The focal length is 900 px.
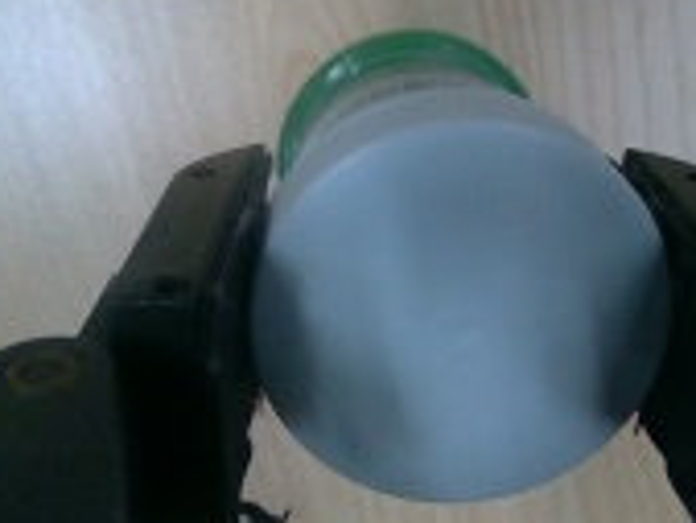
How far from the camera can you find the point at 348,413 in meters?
0.09

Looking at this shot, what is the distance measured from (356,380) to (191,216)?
23 mm

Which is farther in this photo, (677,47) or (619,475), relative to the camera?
(619,475)

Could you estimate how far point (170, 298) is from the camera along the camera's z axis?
0.250 ft

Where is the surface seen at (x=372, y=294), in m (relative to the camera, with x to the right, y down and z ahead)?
(0.002, 0.003, 0.085)

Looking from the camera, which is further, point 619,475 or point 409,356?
point 619,475

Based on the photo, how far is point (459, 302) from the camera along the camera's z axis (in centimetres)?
8.5

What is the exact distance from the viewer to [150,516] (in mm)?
83

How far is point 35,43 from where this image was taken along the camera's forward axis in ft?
0.67

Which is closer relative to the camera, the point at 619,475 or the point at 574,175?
the point at 574,175

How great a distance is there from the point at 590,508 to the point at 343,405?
0.20 m

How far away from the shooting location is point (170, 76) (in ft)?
0.69

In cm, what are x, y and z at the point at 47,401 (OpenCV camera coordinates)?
(-2.3, 1.1, 6.9)

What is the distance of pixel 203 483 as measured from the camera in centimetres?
8.2

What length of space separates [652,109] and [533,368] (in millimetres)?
155

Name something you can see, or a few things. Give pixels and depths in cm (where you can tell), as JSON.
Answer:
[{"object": "green cap", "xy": [401, 67]}, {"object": "small white bottle", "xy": [450, 306], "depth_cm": 8.5}]

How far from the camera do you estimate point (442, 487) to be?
9.2 cm
